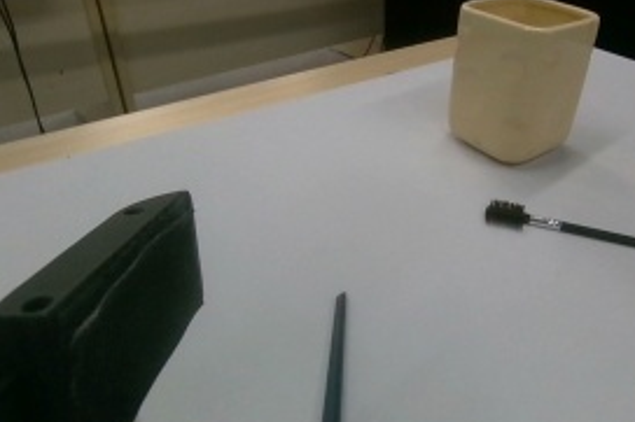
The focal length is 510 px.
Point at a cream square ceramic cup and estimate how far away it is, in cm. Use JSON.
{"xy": [526, 38], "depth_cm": 33.8}
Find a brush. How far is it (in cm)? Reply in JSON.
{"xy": [505, 213], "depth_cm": 33.6}
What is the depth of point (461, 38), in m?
0.38
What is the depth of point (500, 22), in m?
0.35
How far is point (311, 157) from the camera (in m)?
0.40
